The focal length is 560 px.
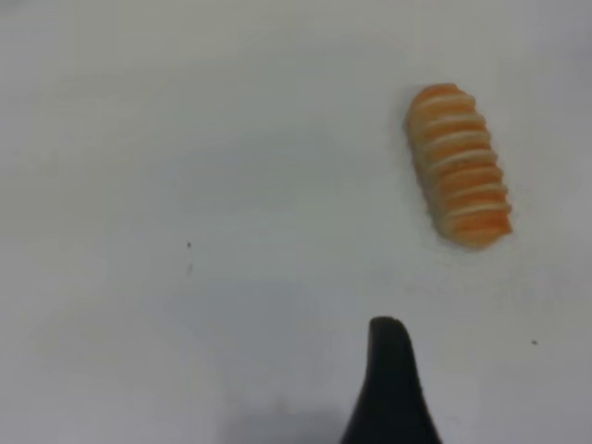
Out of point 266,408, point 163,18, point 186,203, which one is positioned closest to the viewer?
point 266,408

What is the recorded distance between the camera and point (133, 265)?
48.8 cm

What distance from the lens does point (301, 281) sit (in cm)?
48.2

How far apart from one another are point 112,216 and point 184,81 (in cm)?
14.7

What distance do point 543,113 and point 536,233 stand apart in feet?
0.38

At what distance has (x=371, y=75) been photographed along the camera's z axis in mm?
541

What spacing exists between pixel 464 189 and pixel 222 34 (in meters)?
0.28

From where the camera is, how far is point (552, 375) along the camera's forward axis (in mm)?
454

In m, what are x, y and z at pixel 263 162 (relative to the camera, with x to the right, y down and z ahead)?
(-0.036, -0.061, 0.516)

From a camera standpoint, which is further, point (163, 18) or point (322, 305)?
point (163, 18)

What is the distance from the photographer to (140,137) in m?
0.53

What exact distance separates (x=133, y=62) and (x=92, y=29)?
0.06 metres

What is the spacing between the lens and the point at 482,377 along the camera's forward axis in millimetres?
454

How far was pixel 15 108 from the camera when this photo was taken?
0.54 metres

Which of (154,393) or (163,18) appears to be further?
(163,18)

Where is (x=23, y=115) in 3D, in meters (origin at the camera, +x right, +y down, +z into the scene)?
(-0.259, -0.106, 0.533)

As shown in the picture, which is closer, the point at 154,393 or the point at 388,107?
the point at 154,393

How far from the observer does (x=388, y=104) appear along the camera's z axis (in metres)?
0.53

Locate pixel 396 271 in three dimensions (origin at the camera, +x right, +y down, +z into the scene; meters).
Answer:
(0.080, 0.037, 0.483)

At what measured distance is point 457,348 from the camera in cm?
46.2

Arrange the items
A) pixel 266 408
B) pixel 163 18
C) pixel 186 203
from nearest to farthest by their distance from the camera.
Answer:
pixel 266 408, pixel 186 203, pixel 163 18

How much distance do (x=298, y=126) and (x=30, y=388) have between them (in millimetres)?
316

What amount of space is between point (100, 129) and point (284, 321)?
0.812 feet
